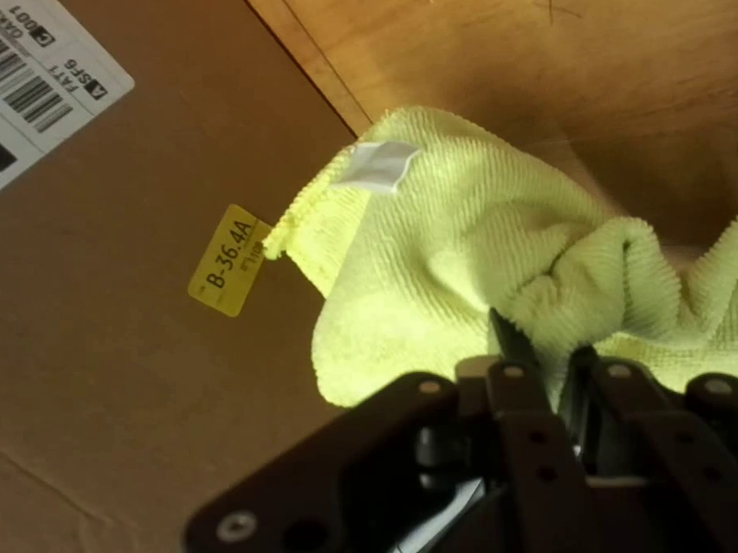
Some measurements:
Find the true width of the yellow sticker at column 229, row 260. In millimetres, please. 24 mm
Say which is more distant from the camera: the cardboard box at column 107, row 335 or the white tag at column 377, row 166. the cardboard box
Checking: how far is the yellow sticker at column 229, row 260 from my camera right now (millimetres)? 255 mm
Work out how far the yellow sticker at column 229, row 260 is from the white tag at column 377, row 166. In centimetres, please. 10.8 cm
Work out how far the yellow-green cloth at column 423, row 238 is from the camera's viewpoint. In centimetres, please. 17.4 cm
